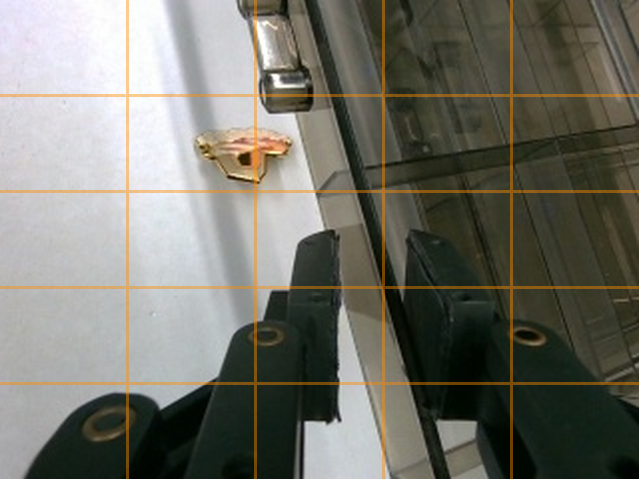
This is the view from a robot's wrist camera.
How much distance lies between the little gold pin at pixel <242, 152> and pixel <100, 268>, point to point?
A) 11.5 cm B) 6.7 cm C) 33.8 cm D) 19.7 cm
B)
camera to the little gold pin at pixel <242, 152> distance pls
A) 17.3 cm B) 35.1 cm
A)
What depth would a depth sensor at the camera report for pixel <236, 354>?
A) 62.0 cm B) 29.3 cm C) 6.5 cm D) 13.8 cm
C)
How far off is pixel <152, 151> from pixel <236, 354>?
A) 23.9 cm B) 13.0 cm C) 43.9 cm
B)
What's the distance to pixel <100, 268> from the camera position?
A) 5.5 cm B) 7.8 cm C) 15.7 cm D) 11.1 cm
C)
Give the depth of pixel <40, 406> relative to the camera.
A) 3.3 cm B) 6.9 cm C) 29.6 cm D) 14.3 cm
D)
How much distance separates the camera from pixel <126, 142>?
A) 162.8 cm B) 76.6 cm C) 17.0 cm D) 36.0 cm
C)
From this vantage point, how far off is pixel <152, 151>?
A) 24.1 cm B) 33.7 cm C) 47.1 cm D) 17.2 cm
D)
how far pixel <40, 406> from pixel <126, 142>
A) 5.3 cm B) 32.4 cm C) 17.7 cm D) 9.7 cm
D)
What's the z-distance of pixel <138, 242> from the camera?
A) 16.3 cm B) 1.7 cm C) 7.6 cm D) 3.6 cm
A)
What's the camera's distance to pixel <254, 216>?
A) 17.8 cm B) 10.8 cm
A)
